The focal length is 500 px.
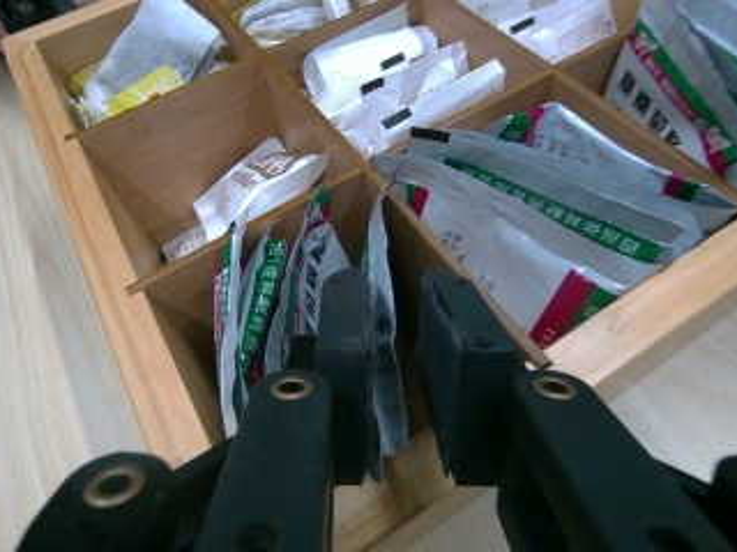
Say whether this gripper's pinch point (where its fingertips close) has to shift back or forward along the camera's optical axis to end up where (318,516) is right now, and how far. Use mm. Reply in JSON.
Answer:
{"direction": "back", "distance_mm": 63}

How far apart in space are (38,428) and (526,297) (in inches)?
7.06

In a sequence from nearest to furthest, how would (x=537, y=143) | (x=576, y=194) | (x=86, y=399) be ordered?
1. (x=576, y=194)
2. (x=537, y=143)
3. (x=86, y=399)

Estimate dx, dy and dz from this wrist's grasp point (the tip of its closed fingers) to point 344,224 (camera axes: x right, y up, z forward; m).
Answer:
(-0.012, 0.022, 0.037)

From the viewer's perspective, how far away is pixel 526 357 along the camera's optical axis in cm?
10.3

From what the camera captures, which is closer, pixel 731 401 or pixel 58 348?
pixel 731 401

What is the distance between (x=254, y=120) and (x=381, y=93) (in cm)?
5.2

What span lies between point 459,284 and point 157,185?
0.458 ft

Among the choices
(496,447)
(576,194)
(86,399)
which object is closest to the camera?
(496,447)

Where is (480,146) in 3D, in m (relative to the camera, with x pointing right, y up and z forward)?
(0.029, 0.034, 0.131)

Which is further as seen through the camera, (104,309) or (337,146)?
(337,146)

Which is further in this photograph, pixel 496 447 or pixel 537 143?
pixel 537 143

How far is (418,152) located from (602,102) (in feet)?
0.192

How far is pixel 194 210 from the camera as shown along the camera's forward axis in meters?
0.205

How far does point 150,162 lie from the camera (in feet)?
0.588

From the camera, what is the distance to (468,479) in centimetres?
7.8

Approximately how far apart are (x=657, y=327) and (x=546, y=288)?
0.088 ft

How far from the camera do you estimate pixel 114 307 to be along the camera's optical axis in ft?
0.398

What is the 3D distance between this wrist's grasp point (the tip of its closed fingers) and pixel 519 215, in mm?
43

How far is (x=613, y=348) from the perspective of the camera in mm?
108

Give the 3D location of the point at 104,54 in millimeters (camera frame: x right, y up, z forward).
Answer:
(-112, 94, 206)

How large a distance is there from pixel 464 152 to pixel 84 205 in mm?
108

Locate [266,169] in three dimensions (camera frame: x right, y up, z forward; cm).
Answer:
(-3.5, 3.6, 16.9)

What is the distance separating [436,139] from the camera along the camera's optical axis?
0.132 metres

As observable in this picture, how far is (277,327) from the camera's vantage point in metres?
0.122

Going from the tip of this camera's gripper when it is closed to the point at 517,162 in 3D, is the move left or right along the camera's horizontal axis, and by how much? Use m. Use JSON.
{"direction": "right", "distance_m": 0.034}

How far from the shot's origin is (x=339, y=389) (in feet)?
0.245
